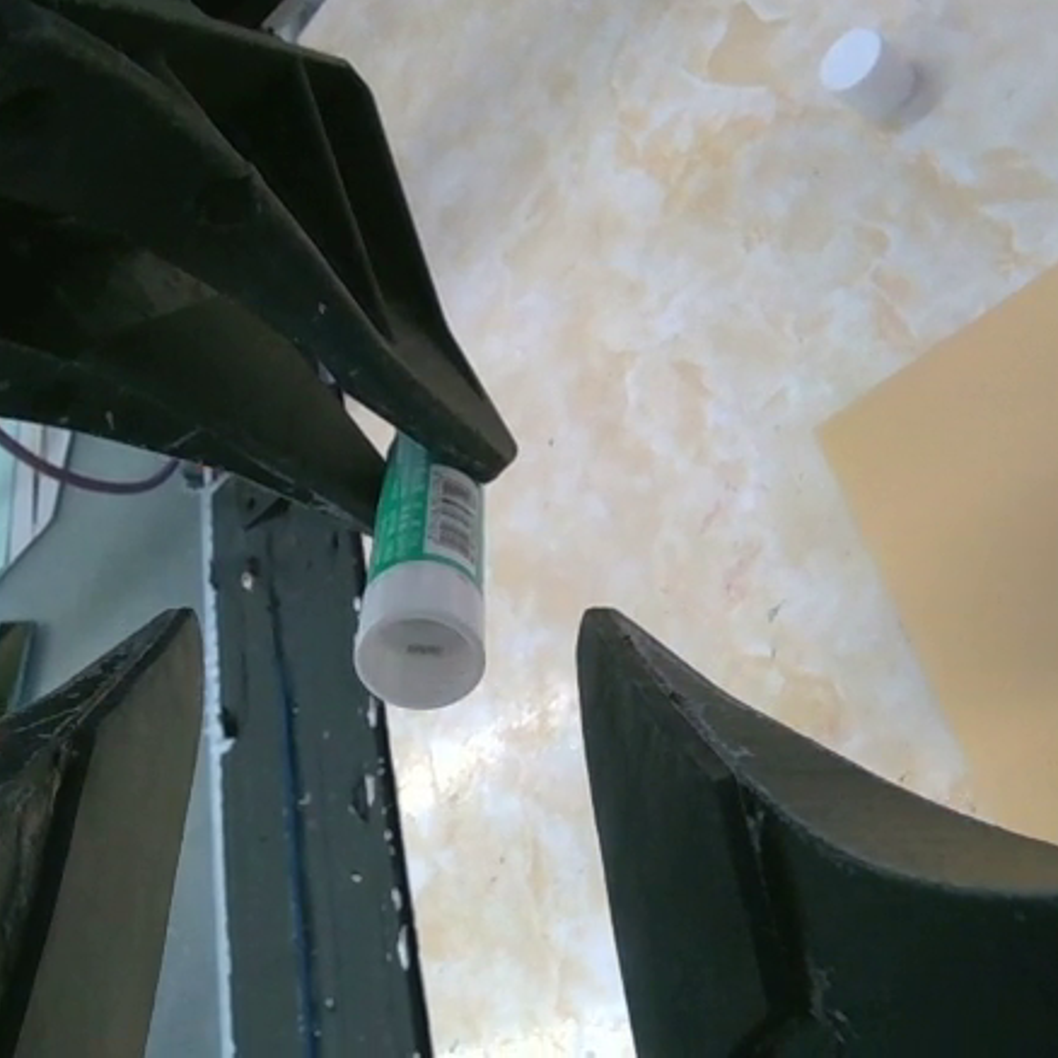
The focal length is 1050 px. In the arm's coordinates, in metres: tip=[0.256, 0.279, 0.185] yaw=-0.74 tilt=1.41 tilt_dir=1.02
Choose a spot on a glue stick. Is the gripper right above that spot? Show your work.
Glue stick: at (421, 600)
Where the gripper would land: (426, 639)
Offset right in the picture ≈ 0.000 m
Offset up in the picture ≈ 0.005 m
Picture right, in the arm's axes = (cos(yaw), sin(yaw)) = (cos(-0.74), sin(-0.74)) = (0.738, -0.674)
Picture up, in the arm's axes = (-sin(yaw), cos(yaw)) = (0.674, 0.738)
Move = offset right · picture right + offset up · picture up = 0.000 · (0.738, -0.674) + 0.005 · (0.674, 0.738) = (0.003, 0.004) m
New position = tip + move = (0.256, 0.279) + (0.003, 0.004) = (0.259, 0.283) m
Length of the move = √(0.003² + 0.004²) = 0.005 m
Lined up (within 0.02 m)? 0.005 < 0.02, so yes
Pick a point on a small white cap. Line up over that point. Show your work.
Small white cap: at (868, 73)
Where the gripper would land: (426, 639)
Offset right in the picture ≈ 0.033 m
Offset up in the picture ≈ 0.191 m
Picture right, in the arm's axes = (cos(yaw), sin(yaw)) = (cos(-0.74), sin(-0.74)) = (0.738, -0.674)
Picture up, in the arm's axes = (-sin(yaw), cos(yaw)) = (0.674, 0.738)
Move = offset right · picture right + offset up · picture up = 0.033 · (0.738, -0.674) + 0.191 · (0.674, 0.738) = (0.153, 0.119) m
New position = tip + move = (0.256, 0.279) + (0.153, 0.119) = (0.409, 0.398) m
Length of the move = √(0.153² + 0.119²) = 0.194 m
Lined up already (within 0.02 m)? 0.194 ≥ 0.02, so no
